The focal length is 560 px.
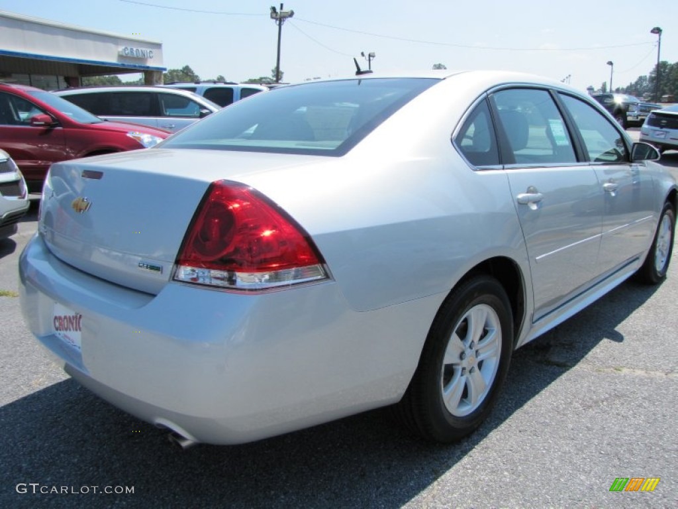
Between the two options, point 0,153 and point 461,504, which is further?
point 0,153

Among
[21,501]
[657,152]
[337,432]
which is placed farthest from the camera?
[657,152]

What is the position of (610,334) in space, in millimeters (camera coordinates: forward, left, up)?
(3670, -1789, -525)

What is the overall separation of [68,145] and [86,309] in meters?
6.62

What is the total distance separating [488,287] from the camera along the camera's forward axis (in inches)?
92.0

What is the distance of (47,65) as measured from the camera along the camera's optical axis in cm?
2828

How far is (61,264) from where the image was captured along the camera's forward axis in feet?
7.27

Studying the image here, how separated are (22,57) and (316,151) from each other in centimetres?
2672

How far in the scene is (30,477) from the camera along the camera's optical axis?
217 centimetres

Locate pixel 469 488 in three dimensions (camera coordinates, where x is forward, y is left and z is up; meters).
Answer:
(2.12, -0.50, -0.89)

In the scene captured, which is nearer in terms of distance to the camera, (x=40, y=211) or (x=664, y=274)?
(x=40, y=211)

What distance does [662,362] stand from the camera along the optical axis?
3248mm

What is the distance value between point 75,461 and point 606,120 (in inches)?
147

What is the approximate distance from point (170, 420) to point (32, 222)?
669 centimetres

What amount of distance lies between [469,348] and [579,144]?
1.61 meters

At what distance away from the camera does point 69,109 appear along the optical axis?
7988 millimetres

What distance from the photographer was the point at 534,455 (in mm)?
2330

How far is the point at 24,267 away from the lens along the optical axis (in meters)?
2.38

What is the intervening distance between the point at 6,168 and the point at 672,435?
6.06 meters

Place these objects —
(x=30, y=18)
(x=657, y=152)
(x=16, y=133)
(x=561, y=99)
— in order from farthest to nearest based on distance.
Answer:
(x=30, y=18) > (x=16, y=133) > (x=657, y=152) > (x=561, y=99)

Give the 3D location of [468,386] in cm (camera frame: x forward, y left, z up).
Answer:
(242, -56, -57)

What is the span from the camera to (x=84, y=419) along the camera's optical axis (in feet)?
8.48

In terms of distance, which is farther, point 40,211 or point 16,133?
point 16,133
